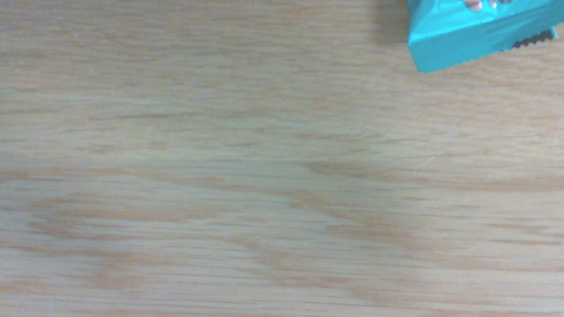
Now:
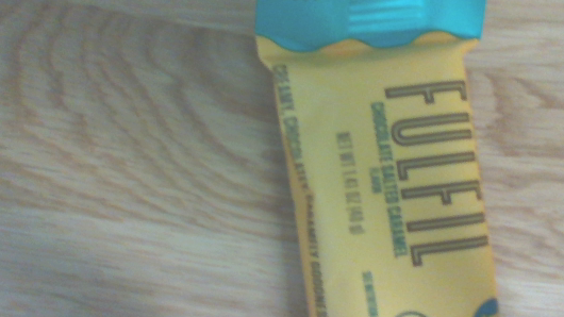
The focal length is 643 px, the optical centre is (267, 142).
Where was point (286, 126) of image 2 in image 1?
out of view
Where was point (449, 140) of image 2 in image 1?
out of view
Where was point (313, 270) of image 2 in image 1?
out of view
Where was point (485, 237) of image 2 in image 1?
out of view
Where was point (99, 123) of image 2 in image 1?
out of view
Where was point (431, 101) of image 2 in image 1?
out of view
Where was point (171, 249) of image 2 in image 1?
out of view
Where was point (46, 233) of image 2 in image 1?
out of view
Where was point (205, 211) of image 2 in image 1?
out of view
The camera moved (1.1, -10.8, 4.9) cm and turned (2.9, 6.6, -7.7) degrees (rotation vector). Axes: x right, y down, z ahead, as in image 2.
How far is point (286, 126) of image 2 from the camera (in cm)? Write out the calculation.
Match in image 1: out of view, so can't triangulate
Depth ~ 15.5 cm
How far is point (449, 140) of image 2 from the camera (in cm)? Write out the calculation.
Match in image 1: out of view, so can't triangulate
Depth ~ 15.3 cm
